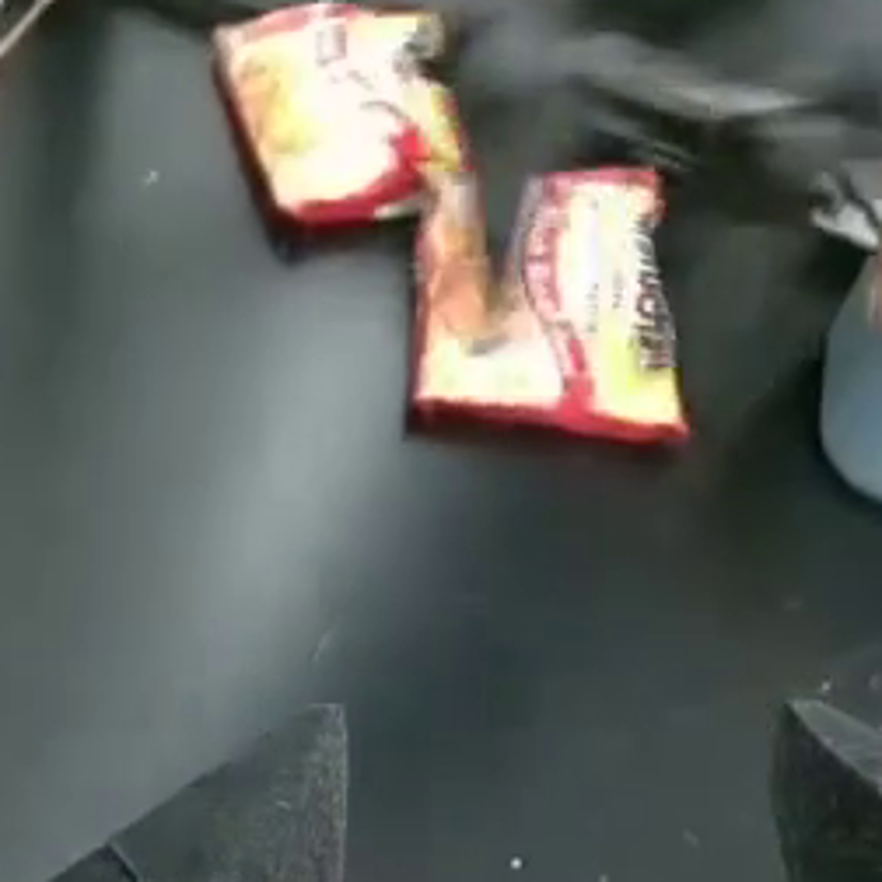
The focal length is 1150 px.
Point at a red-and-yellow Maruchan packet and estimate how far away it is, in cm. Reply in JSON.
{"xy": [544, 351], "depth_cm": 45.9}
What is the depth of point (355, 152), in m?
0.49
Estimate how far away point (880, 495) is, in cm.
50.2
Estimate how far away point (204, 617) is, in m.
0.38
